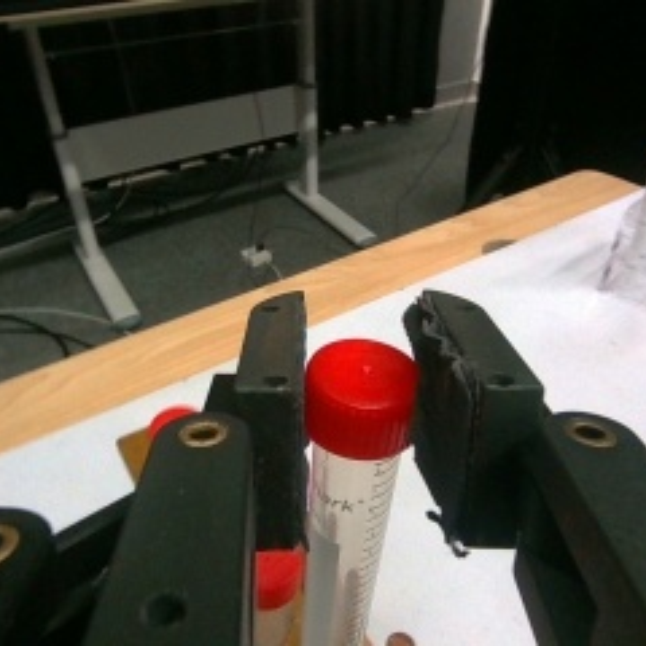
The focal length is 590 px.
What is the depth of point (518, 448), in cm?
7.6
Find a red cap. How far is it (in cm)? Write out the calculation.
Location: (359, 372)
Opposite edges: (360, 340), (360, 458)
Size in pixels = 458 − 340 = 118 px
Actual size ≈ 2.0 cm
Distance from the camera = focal length × actual size / size in pixels = 590 × 2.0 / 118 = 10.0 cm
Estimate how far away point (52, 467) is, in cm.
35.8
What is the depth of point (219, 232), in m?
1.873
